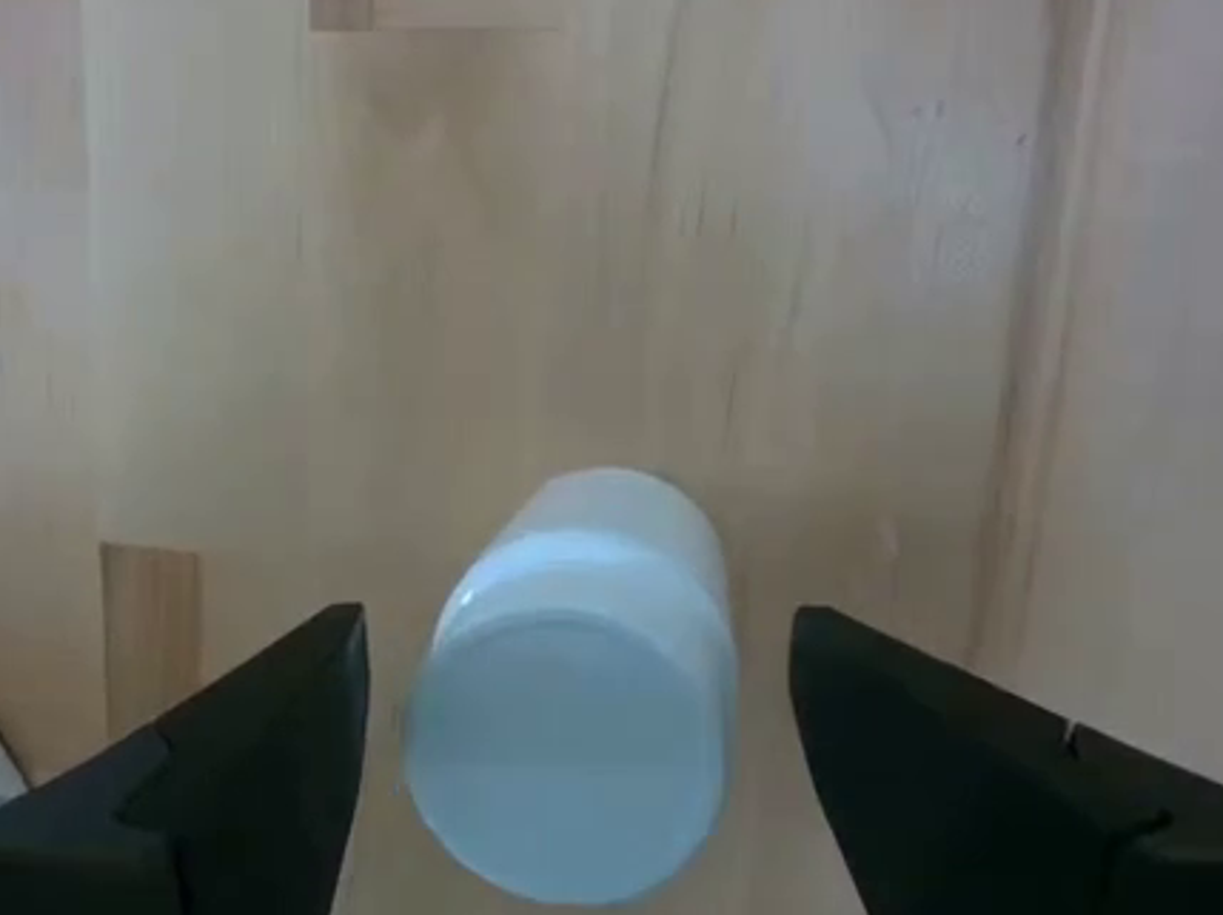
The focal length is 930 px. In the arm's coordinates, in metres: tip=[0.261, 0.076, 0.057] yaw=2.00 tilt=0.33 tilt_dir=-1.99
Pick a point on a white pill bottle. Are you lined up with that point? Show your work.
White pill bottle: pixel (577, 691)
Where the gripper would land: (583, 646)
Error right in the picture ≈ 0.001 m
Error up in the picture ≈ -0.004 m
Picture right, in the arm's axes = (cos(yaw), sin(yaw)) = (cos(2.00), sin(2.00)) = (-0.416, 0.909)
Picture up, in the arm's axes = (-sin(yaw), cos(yaw)) = (-0.909, -0.416)
Move = error right × picture right + error up × picture up = 0.001 × (-0.416, 0.909) + (-0.004) × (-0.909, -0.416) = (0.003, 0.003) m
Goal = tip + move = (0.261, 0.076) + (0.003, 0.003) = (0.264, 0.079) m
Distance to move = √(0.003² + 0.003²) = 0.004 m
Lined up (within 0.02 m)? 0.004 < 0.02, so yes
